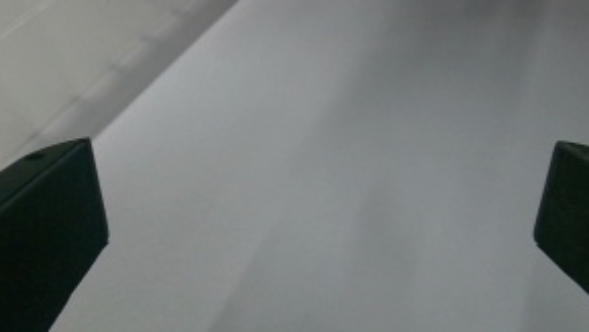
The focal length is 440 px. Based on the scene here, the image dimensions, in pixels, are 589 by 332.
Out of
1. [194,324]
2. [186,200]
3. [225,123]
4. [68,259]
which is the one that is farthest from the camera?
[225,123]

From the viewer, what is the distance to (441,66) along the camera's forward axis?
0.21 m

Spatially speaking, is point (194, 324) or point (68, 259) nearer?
point (68, 259)

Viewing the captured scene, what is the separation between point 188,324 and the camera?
139 mm

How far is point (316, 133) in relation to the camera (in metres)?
0.19

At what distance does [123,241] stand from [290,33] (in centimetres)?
13.1

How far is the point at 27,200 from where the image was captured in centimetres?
6.6

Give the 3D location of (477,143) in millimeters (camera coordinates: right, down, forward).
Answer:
(75, -9, 182)

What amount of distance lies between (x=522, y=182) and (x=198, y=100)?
138mm

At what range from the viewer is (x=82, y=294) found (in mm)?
145

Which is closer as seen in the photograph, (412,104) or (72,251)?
(72,251)

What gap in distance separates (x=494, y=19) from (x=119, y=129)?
0.639ft

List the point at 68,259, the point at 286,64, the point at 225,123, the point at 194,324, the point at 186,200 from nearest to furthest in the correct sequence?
the point at 68,259, the point at 194,324, the point at 186,200, the point at 225,123, the point at 286,64

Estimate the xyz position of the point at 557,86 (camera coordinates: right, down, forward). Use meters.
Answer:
(0.120, -0.036, 0.202)

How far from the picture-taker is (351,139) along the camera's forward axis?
0.18m

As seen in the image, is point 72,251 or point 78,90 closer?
point 72,251

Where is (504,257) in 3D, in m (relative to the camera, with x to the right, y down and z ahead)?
(0.072, 0.031, 0.151)

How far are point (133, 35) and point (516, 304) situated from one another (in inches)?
7.74

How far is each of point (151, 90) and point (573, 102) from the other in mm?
189

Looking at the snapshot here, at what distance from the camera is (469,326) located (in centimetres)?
13.7

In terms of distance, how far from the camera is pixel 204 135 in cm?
18.6

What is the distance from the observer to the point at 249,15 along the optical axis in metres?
0.23

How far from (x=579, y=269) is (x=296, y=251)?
0.09 m
